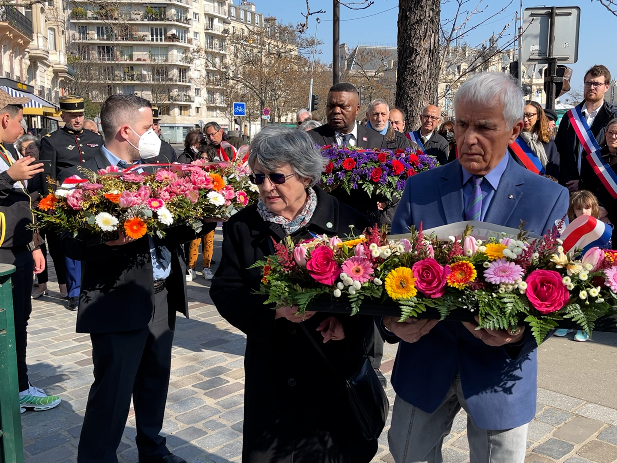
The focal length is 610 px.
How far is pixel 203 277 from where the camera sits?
975cm

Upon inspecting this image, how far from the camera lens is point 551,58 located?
30.2ft

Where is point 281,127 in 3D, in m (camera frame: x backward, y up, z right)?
(-2.88, 0.49, -0.13)

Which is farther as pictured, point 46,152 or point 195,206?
point 46,152

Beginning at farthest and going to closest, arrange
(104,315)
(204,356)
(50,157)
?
(50,157), (204,356), (104,315)

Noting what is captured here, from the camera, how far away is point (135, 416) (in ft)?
13.2

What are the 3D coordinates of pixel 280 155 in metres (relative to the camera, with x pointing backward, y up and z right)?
(-2.75, 0.34, -0.12)

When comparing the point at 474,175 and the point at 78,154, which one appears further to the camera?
the point at 78,154

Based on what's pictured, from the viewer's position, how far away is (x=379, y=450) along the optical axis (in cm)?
405

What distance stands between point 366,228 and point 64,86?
65880mm

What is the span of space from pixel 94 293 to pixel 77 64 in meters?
57.0

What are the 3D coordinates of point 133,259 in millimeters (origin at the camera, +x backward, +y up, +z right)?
(-3625, -160, -1009)

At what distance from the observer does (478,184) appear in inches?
94.3

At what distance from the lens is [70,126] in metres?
8.61

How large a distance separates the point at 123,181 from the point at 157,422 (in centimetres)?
154

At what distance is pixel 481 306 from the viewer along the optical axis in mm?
1907

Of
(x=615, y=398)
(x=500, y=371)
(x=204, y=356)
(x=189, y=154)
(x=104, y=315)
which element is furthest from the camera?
(x=189, y=154)

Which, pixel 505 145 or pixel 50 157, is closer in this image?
pixel 505 145

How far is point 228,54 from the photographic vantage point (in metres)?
55.3

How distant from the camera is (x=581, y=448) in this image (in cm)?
397

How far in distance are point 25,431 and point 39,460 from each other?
20.4 inches

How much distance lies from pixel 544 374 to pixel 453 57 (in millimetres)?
14652

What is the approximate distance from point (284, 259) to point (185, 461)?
2.30 m
